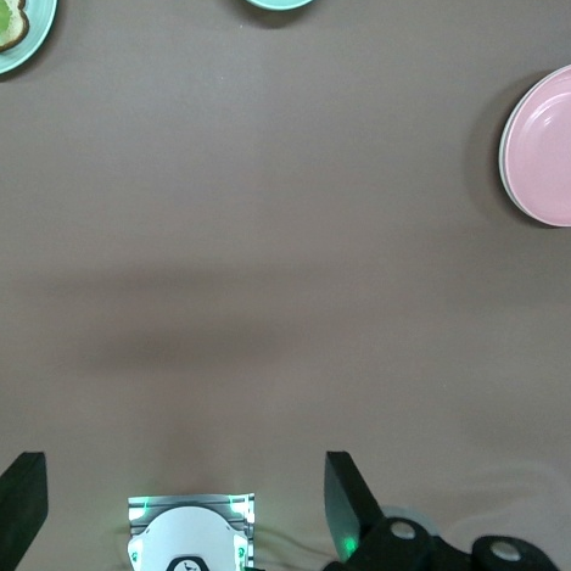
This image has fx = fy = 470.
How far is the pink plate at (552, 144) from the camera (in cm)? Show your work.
Physical size ≈ 18.6 cm
Edges: (552, 74), (552, 224)
Apparent size = 224 - 74 = 150 px
Depth = focal length · physical size / apparent size = 470 · 18.6 / 150 = 58.3 cm
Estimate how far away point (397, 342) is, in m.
0.672
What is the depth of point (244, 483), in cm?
72.1
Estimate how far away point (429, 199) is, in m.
0.620
